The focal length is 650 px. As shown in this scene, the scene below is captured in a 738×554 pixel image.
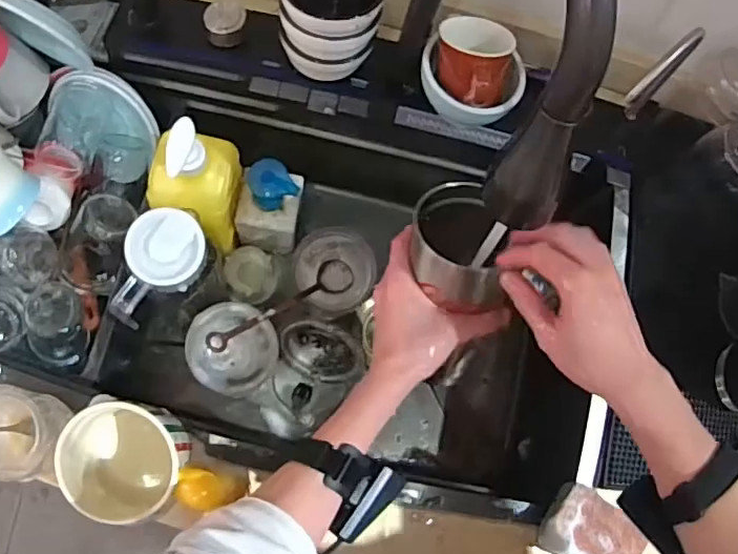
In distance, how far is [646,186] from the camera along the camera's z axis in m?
0.678

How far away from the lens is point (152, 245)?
21.43 inches

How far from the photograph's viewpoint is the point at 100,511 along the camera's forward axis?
0.465m

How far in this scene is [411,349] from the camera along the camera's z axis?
19.39 inches

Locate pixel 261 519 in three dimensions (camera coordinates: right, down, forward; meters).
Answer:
(-0.063, 0.154, 0.383)

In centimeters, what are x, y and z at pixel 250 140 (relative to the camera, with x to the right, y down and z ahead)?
(-13.4, -15.4, 71.2)

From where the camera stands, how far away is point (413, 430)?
764 millimetres

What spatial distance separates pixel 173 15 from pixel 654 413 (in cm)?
55.4

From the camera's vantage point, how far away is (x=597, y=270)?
0.434 metres

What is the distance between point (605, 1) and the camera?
28.6 cm

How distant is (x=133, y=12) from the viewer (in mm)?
574

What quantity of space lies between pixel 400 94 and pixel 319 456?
1.178 ft

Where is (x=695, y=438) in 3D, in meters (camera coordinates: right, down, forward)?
(0.223, 0.113, 0.389)

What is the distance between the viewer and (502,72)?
0.548 metres
